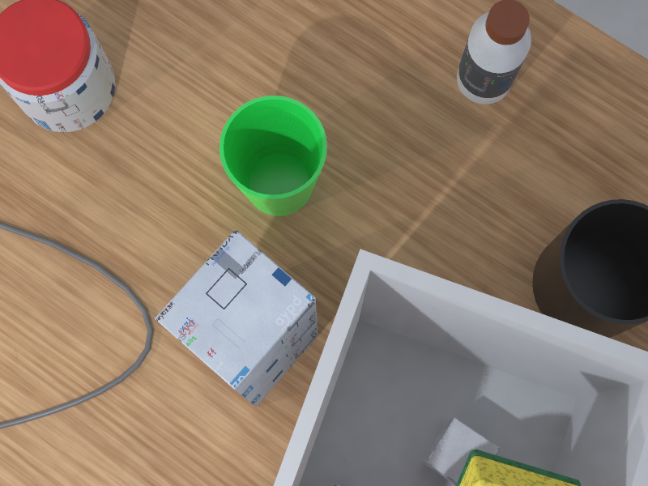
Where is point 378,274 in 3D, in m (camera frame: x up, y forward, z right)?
(-0.019, 0.627, 0.032)

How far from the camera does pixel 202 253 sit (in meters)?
0.848

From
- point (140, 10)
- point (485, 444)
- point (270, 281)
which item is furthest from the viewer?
point (140, 10)

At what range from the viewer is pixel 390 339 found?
83.1 centimetres

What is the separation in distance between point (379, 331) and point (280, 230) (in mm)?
114

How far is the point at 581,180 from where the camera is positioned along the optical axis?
2.821 ft

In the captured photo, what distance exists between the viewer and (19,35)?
78.3cm

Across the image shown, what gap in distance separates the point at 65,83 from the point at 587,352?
42.2 centimetres

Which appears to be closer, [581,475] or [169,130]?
[581,475]

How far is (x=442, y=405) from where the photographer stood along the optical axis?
2.690ft

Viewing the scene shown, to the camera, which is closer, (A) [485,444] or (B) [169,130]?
(A) [485,444]

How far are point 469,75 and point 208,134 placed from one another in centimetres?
21.7

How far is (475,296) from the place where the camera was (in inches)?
24.34

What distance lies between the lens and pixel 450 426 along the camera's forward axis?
0.778 meters

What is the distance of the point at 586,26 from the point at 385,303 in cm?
33.4

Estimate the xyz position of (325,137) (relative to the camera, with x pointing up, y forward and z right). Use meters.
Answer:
(0.076, 0.761, 0.001)

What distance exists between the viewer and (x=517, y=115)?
871 millimetres
